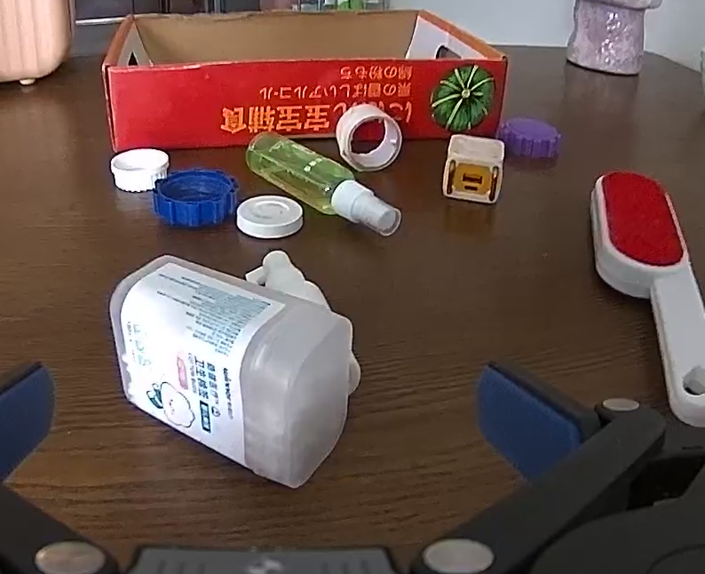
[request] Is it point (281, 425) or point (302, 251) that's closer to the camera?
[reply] point (281, 425)
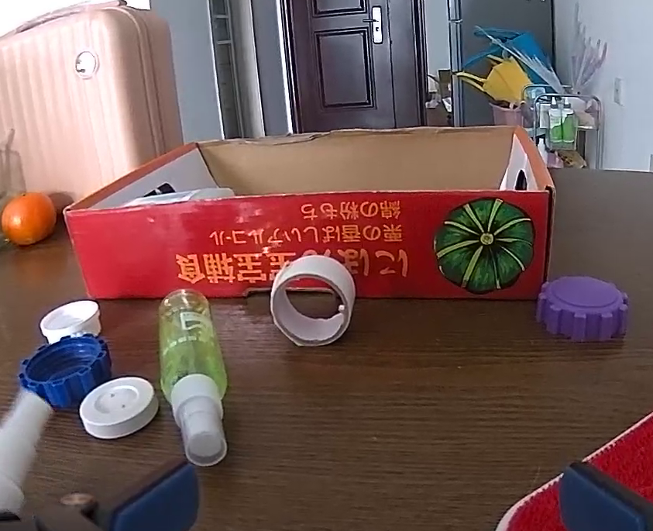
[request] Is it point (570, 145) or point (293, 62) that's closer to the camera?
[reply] point (570, 145)
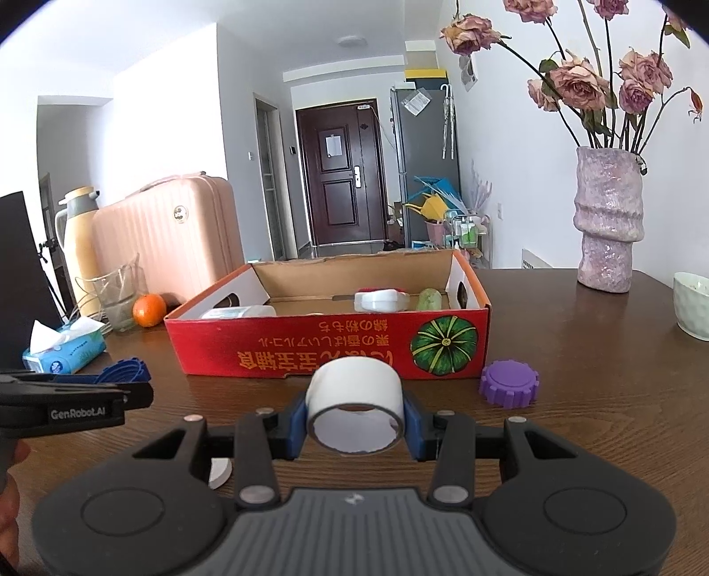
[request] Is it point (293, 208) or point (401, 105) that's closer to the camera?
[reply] point (401, 105)
